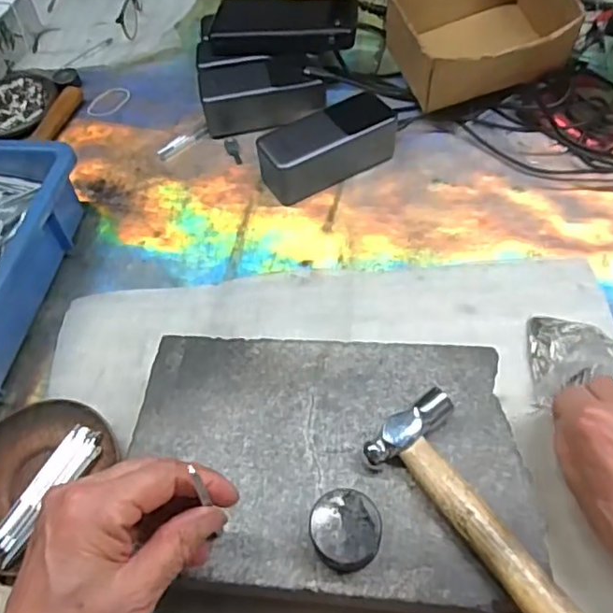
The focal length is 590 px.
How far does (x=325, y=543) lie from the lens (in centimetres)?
31.6

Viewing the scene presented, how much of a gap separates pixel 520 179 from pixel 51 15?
25.16 inches

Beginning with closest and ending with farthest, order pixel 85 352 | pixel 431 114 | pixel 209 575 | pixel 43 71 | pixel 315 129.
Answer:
pixel 209 575, pixel 85 352, pixel 315 129, pixel 431 114, pixel 43 71

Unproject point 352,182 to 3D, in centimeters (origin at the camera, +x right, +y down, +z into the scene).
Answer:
(4.5, -12.1, 56.6)

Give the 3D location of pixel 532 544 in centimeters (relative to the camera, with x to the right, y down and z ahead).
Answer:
(12.0, 12.6, 32.9)

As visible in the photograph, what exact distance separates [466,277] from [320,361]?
0.166 meters

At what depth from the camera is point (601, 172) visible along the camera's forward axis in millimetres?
546

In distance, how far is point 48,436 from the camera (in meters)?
0.430

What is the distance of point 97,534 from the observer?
9.86 inches

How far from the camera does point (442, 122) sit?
59.4 cm

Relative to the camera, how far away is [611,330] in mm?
455

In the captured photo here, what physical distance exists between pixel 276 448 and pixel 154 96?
0.479 meters

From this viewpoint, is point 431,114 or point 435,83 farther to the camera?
point 431,114

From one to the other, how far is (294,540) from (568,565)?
17.7 centimetres

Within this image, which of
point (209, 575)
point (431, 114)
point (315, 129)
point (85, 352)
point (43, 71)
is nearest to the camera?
point (209, 575)

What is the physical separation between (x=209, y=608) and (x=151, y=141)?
44.8cm

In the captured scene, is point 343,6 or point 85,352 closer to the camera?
point 85,352

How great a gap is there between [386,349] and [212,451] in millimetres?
130

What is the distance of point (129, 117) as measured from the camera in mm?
652

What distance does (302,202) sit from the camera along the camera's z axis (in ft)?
1.814

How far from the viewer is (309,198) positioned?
0.555 m

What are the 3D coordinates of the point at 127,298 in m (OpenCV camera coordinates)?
(-0.156, -0.008, 0.505)
